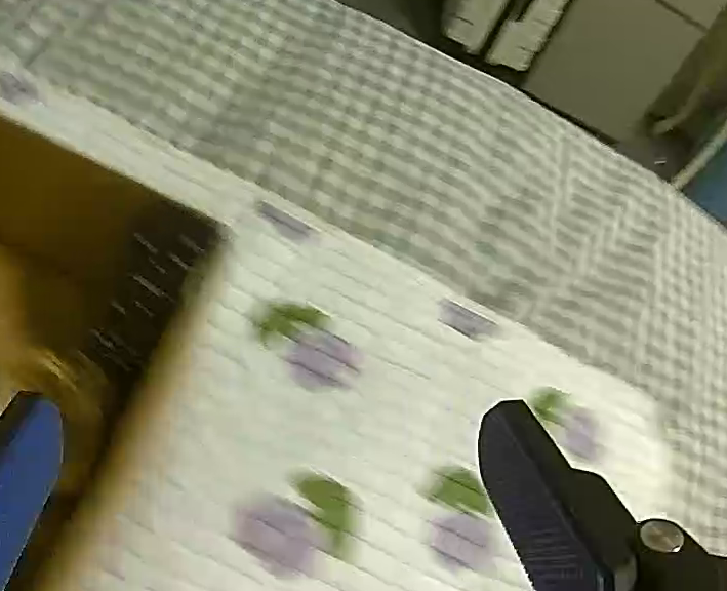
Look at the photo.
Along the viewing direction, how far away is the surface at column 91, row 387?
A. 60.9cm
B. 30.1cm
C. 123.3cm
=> B
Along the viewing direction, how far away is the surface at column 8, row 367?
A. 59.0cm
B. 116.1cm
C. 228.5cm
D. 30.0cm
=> D
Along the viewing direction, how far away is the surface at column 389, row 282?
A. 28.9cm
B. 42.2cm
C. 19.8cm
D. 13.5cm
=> B
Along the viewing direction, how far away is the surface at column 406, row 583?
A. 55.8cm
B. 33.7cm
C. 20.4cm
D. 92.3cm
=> B
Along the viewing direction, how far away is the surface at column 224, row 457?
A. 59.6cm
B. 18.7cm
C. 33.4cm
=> C
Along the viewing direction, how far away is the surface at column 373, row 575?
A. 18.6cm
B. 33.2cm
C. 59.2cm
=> B
